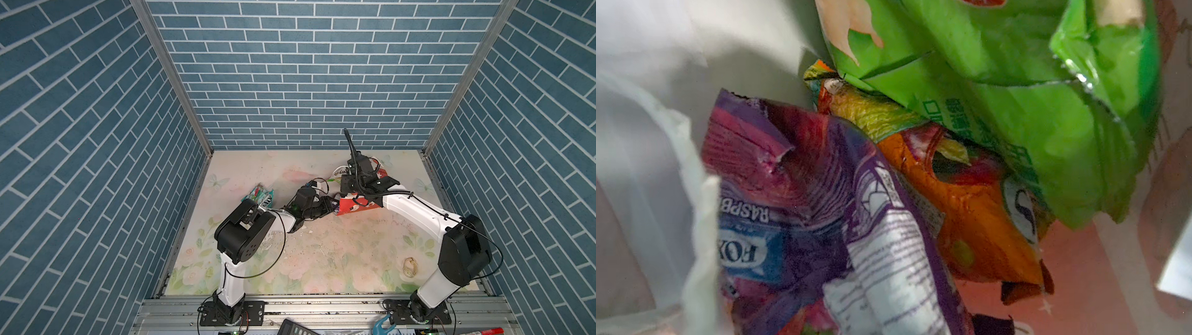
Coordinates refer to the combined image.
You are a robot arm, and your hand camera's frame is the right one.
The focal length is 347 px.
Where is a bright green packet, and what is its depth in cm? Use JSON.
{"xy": [976, 40], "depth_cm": 10.7}
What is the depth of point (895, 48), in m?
0.14
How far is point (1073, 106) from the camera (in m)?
0.10
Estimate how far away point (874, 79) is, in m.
0.16
